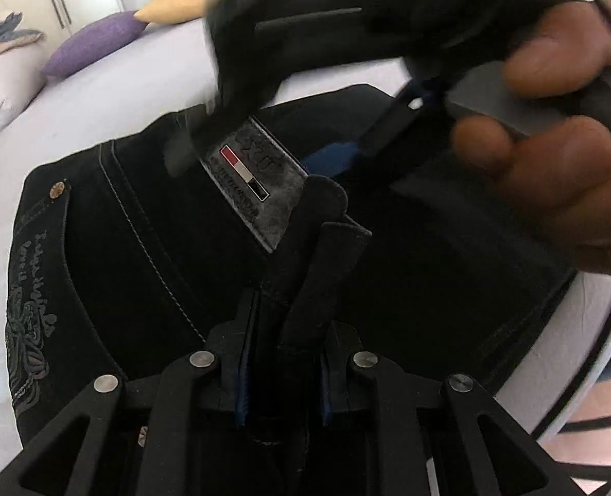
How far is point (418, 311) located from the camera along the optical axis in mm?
137

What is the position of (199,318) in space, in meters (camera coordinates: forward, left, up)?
(0.144, 0.050, -0.034)

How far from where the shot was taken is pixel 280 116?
254 millimetres

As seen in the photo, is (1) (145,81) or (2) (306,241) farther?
(1) (145,81)

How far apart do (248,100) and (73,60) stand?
3.256 feet

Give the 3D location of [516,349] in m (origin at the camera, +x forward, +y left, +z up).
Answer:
(0.131, -0.108, -0.054)

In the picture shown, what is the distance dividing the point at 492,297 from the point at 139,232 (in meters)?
0.207

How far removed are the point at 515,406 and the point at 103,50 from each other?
110.9 cm

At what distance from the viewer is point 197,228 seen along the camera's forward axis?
0.175 meters

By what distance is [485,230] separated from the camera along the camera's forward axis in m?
0.174

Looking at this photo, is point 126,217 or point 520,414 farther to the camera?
point 126,217

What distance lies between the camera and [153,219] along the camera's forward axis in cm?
18.0

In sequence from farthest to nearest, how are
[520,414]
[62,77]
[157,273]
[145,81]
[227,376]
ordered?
1. [62,77]
2. [145,81]
3. [157,273]
4. [520,414]
5. [227,376]

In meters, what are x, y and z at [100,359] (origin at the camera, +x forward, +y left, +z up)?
(0.128, 0.101, -0.059)

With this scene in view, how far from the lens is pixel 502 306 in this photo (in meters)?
0.145

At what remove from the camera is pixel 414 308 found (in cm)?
13.8

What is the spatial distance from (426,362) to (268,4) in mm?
138

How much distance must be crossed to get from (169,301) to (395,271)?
11.3 centimetres

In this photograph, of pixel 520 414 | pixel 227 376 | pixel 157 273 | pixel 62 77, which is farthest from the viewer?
pixel 62 77

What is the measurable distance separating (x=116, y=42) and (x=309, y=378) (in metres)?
1.038

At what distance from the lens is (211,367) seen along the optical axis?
7.2cm

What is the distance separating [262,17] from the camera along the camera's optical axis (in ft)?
0.200
